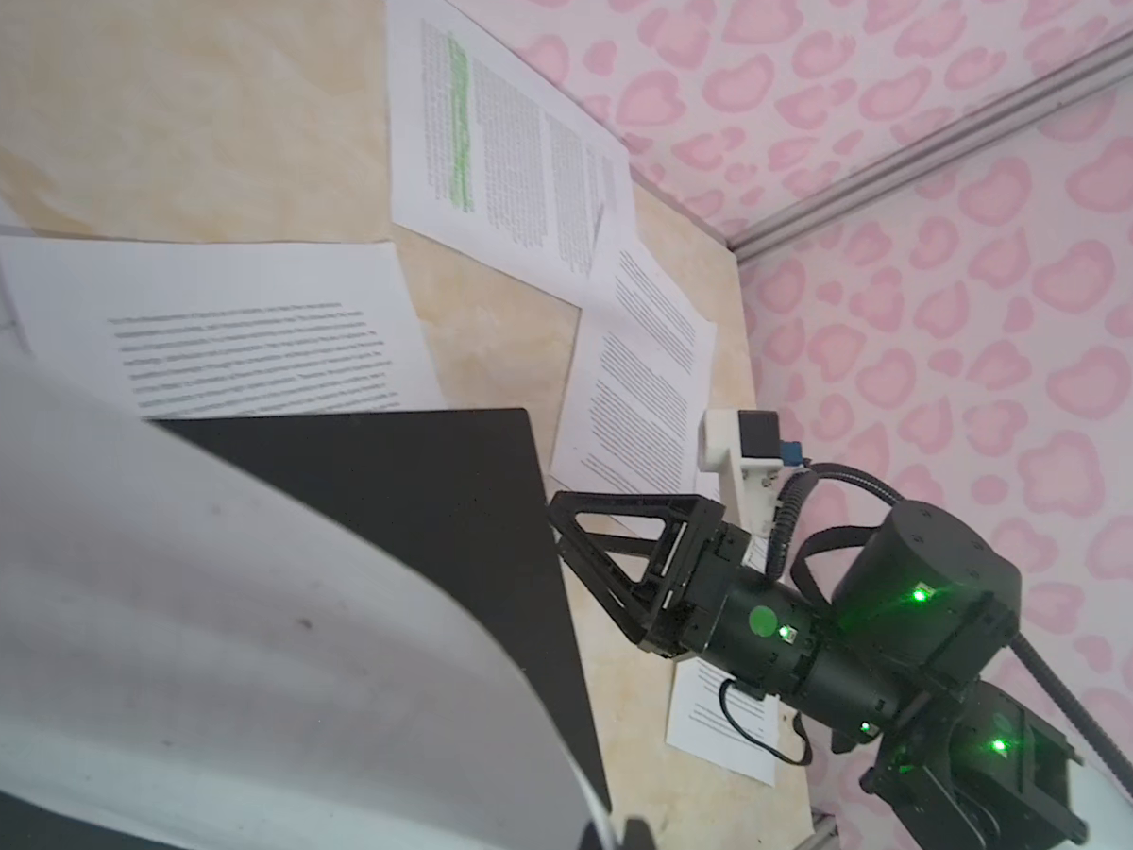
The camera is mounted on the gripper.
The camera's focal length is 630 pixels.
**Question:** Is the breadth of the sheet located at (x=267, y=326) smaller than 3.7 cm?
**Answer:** no

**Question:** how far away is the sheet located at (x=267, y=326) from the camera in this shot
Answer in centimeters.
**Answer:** 35.8 cm

